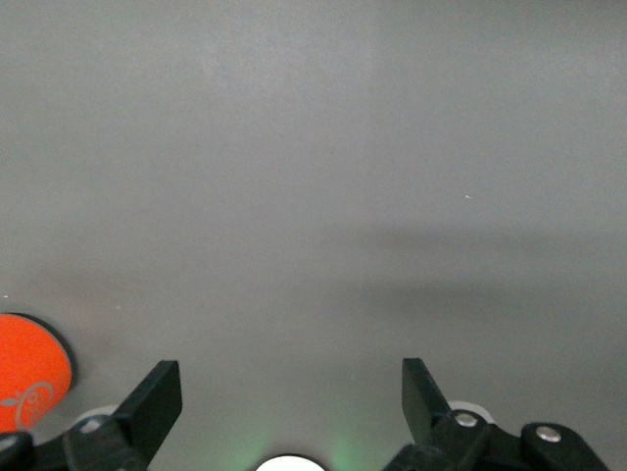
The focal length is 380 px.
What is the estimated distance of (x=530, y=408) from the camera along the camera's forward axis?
0.597m

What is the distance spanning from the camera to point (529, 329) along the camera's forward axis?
1.841 feet

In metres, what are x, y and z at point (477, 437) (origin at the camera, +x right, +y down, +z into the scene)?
(0.042, 0.051, 0.098)

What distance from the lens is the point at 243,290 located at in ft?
1.889

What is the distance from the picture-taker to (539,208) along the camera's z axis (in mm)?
511

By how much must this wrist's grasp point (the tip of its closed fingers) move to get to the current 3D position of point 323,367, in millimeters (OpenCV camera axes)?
(22, 141, 439)

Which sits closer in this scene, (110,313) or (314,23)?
(314,23)

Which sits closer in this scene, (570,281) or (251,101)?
(251,101)

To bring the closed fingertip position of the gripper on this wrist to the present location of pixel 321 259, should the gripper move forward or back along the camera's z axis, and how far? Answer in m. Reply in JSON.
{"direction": "forward", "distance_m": 0.389}

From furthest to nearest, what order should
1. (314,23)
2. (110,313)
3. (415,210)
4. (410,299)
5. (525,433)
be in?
(110,313) → (410,299) → (415,210) → (314,23) → (525,433)

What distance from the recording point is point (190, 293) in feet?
1.914

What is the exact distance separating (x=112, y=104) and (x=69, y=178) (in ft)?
0.422

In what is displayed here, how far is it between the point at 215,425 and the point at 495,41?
71.1 cm

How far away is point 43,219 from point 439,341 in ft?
2.053

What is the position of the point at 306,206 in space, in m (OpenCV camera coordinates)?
(-0.015, -0.046, 0.533)

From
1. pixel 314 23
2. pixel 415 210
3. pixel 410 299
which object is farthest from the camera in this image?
pixel 410 299

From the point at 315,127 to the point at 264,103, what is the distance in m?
0.075

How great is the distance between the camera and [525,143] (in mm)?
490

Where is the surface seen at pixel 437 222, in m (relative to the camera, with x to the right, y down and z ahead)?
(0.168, -0.024, 0.526)

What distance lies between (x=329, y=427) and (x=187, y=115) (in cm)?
53.5

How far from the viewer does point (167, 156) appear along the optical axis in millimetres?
526

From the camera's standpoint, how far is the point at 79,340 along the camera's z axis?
2.040 ft

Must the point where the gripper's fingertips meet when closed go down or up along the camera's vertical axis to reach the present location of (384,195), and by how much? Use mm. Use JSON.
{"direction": "up", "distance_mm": 122}

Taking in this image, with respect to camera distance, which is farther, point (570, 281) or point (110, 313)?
point (110, 313)

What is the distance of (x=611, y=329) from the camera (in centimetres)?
55.2

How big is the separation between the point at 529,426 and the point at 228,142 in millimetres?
486

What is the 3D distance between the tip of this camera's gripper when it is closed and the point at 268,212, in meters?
0.392
